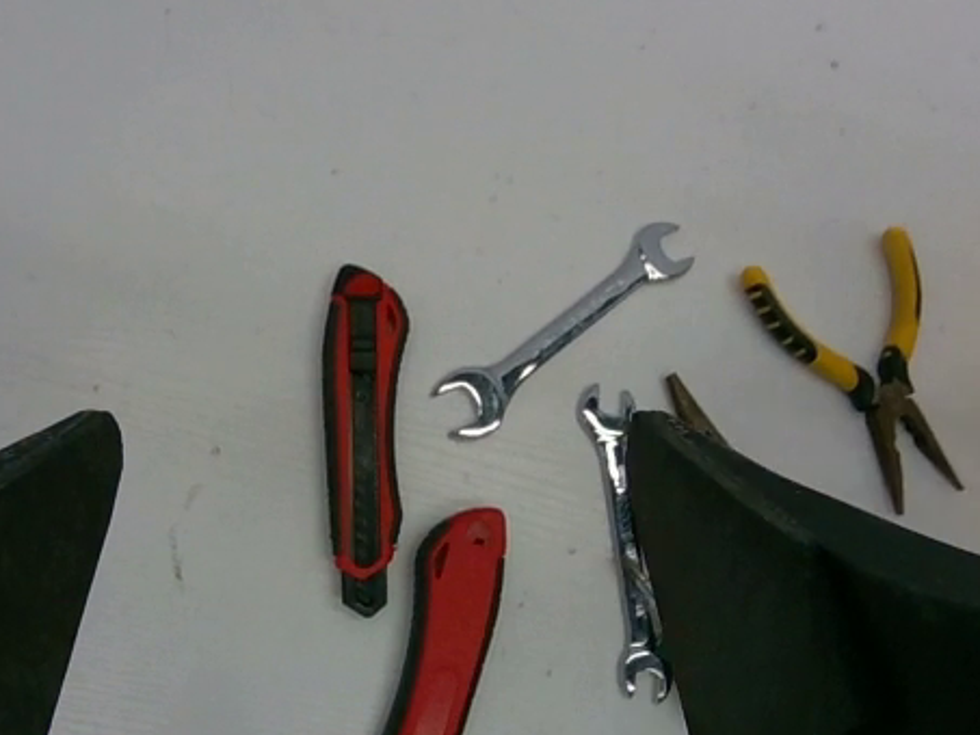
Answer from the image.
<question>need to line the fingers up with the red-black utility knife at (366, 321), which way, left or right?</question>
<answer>Left, as far as I can tell.</answer>
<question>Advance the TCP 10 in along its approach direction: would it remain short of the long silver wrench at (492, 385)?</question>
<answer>No.</answer>
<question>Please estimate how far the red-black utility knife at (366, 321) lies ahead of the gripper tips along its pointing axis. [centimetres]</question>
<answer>Estimated 17.4 cm.</answer>
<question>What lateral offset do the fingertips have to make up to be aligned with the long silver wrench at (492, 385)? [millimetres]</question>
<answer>That's 49 mm right.</answer>
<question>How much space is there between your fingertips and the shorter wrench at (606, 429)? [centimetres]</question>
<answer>About 29.1 cm straight-line.</answer>
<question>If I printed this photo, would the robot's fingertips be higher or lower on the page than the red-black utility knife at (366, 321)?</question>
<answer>In the photo, the robot's fingertips appear lower than the red-black utility knife at (366, 321).</answer>
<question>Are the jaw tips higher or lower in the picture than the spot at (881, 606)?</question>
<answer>In the picture, the jaw tips appear higher than the spot at (881, 606).</answer>
